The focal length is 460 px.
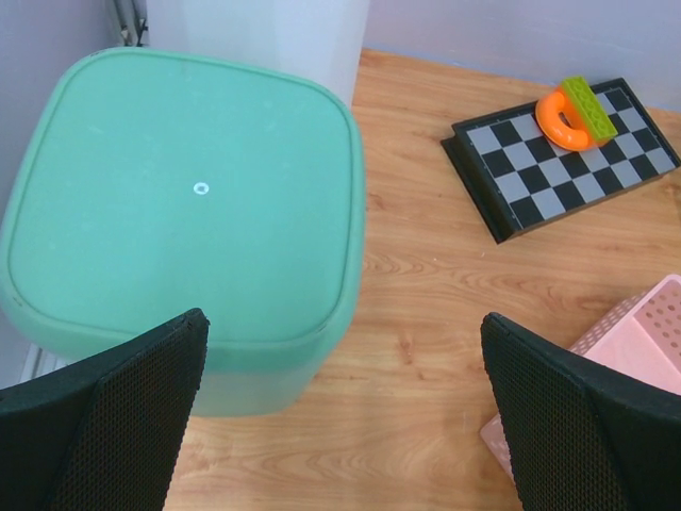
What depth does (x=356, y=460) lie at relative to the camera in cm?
44.9

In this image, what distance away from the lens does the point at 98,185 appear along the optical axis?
0.229 meters

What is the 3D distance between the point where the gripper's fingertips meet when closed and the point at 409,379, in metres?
0.366

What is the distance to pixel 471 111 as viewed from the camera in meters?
0.645

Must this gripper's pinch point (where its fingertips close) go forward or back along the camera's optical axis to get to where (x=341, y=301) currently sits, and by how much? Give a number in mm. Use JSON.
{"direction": "forward", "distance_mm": 83}

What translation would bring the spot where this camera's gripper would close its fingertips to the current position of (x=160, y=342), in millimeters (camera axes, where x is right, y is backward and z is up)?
(-44, 38, -1)

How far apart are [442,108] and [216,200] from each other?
0.479m

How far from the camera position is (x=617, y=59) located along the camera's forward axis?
646 mm

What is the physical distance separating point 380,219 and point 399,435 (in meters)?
0.243

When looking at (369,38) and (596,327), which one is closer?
(596,327)

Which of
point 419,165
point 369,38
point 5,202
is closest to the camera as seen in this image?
point 5,202

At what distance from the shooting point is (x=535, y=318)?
54.6 centimetres

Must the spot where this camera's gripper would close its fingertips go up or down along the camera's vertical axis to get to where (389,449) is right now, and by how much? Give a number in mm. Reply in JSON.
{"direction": "down", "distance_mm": 176}

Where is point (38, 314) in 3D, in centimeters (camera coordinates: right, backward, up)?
(-13.4, -20.2, -2.6)

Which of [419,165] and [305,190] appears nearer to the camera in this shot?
[305,190]

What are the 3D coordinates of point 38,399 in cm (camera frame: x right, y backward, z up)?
(-4.8, -7.3, -2.3)

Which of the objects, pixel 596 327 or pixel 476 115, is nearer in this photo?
pixel 596 327

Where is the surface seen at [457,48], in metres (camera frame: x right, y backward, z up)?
(0.164, -0.644, 0.291)

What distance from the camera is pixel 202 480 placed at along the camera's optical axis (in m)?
0.417

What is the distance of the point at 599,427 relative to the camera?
0.078 metres

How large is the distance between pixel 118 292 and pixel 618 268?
606mm

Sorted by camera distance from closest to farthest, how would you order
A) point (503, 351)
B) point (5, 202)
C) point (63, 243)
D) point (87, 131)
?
point (503, 351) → point (63, 243) → point (87, 131) → point (5, 202)

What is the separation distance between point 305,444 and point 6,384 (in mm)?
282

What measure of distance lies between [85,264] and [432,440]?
0.383m

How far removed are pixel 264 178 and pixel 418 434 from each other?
339 mm

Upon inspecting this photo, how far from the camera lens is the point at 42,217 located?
21.7cm

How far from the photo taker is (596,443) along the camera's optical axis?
79 millimetres
